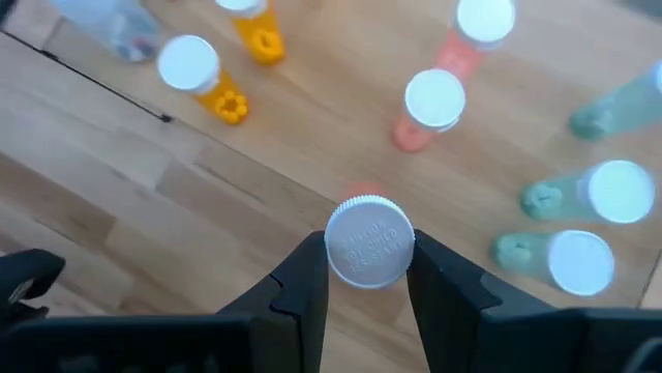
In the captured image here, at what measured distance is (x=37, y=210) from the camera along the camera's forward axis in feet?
1.15

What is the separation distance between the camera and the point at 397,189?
0.660 feet

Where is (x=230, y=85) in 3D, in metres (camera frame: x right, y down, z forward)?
(-0.060, -0.057, 0.187)

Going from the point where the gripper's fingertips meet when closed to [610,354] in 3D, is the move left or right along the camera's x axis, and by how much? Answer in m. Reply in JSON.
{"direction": "right", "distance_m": 0.020}

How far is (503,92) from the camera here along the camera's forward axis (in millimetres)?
202

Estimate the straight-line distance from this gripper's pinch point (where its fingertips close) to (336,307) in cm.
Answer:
24.3

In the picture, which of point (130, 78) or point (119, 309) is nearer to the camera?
point (130, 78)

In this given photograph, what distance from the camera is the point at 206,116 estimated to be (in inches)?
8.23

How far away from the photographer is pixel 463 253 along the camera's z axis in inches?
7.72

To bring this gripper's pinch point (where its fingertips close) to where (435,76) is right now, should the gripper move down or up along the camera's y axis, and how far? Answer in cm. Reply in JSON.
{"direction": "up", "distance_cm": 6.6}

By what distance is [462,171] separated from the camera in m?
0.20

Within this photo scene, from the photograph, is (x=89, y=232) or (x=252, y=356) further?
(x=89, y=232)

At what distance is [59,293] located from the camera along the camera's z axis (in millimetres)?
340

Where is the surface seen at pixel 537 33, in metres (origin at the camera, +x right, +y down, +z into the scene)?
(0.121, -0.093, 0.201)

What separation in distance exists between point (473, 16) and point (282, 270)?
13.9cm

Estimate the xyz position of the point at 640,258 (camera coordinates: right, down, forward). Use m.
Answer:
(0.175, 0.041, 0.192)

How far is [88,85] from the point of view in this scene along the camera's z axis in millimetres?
366

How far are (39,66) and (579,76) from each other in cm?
51.1

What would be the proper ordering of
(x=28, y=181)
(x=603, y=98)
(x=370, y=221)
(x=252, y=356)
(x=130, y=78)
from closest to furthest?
(x=252, y=356) → (x=370, y=221) → (x=603, y=98) → (x=130, y=78) → (x=28, y=181)

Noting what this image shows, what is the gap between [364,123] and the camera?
0.21 meters

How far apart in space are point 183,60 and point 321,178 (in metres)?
0.10

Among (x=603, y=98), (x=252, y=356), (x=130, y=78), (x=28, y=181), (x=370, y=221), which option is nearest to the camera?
(x=252, y=356)

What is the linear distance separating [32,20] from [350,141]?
16.68 inches

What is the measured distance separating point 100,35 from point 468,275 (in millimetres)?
221

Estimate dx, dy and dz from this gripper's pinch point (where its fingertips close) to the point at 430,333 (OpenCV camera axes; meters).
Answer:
(0.012, 0.017, -0.027)

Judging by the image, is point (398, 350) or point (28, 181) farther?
point (28, 181)

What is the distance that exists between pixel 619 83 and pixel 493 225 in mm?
112
